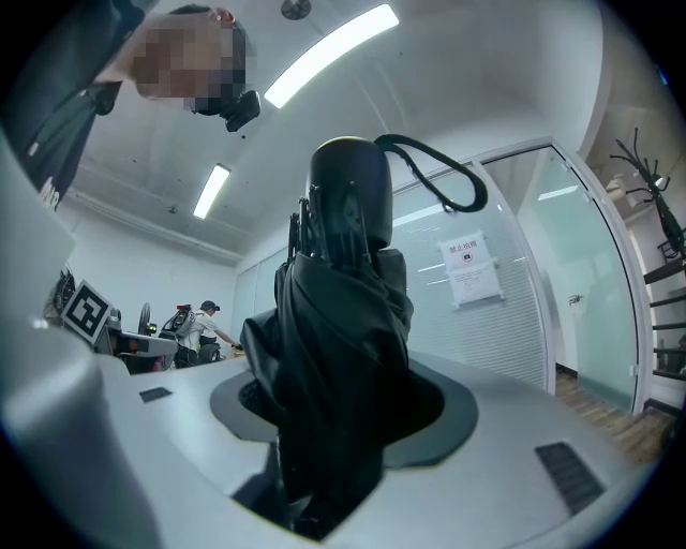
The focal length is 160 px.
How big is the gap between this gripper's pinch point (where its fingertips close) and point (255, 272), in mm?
2718

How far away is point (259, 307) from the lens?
6.890ft

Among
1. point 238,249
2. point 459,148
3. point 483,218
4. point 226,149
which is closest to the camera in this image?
point 483,218

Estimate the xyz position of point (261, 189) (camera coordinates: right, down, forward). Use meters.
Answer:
(-1.383, -1.360, 2.343)

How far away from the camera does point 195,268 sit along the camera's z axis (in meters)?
2.492

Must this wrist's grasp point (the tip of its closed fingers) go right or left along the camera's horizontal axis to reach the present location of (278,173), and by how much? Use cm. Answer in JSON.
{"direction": "left", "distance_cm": 99.7}

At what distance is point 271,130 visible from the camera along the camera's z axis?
1550 mm

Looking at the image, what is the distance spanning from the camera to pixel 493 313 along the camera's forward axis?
0.709 metres

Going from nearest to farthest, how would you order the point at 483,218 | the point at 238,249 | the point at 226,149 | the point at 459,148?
the point at 483,218, the point at 459,148, the point at 226,149, the point at 238,249

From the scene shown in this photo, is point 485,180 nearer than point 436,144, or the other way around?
point 485,180

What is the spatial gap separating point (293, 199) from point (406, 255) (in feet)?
6.262

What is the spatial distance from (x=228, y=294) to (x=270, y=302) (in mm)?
1569

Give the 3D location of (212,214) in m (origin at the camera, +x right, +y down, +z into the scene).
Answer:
(-2.604, -1.115, 2.589)

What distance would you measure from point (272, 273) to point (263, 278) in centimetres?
26.1

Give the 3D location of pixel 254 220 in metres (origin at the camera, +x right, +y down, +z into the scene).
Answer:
(-1.804, -1.024, 2.929)

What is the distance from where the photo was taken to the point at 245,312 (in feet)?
7.679

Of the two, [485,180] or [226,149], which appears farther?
[226,149]

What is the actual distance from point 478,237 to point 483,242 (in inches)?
1.90

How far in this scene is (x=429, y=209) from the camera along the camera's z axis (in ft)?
3.494

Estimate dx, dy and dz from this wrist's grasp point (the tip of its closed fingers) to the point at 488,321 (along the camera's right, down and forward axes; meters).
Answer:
(0.820, 0.229, 0.612)

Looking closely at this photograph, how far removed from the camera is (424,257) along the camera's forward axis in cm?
102.6

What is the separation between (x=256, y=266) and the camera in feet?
8.027

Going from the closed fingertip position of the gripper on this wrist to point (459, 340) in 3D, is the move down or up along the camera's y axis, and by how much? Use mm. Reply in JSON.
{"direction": "down", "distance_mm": 351}

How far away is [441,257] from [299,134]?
2143 millimetres

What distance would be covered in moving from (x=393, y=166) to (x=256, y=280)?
92.83 inches

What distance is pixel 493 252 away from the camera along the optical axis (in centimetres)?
76.8

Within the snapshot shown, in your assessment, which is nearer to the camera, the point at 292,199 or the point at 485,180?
the point at 485,180
